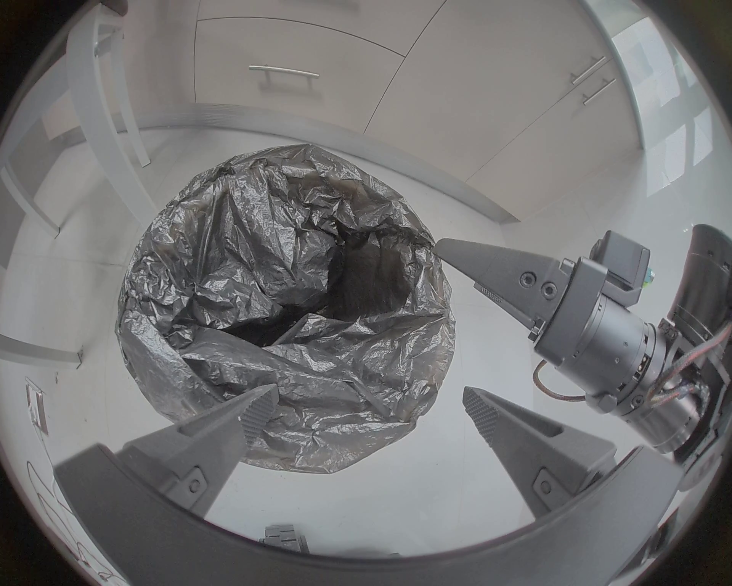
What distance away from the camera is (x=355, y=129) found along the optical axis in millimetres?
424

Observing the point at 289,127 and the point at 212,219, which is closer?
the point at 212,219

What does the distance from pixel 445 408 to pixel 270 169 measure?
56.0 centimetres

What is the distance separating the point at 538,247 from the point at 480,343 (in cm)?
54.5

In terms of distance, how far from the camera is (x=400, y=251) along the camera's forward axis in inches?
7.04

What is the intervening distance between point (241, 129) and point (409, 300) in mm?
697

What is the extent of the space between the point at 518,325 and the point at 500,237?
1.417ft

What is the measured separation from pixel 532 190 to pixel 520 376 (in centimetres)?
71.9

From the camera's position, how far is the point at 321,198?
161mm

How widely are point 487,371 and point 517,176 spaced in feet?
2.207

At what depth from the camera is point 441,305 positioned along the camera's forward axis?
16.4 cm

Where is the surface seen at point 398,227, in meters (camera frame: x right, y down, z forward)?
(0.029, -0.060, 0.169)

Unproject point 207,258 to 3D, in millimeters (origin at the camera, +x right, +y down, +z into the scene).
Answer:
(-110, -25, 112)

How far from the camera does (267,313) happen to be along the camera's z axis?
140mm

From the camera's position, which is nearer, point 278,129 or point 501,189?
point 278,129

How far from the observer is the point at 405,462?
0.352 metres

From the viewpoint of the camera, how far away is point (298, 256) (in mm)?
152

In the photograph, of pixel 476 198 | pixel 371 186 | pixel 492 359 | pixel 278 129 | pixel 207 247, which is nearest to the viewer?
pixel 207 247

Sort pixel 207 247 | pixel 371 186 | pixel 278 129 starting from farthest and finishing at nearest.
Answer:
pixel 278 129 > pixel 371 186 > pixel 207 247

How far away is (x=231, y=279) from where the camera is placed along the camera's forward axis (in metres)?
0.123

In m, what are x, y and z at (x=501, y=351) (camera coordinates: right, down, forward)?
(0.469, 0.192, 0.584)

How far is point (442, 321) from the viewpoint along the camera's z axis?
16.1 cm
